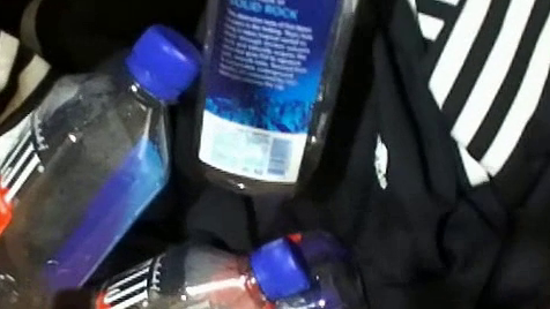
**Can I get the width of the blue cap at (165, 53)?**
3.1 cm

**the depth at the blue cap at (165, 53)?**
37.4 cm

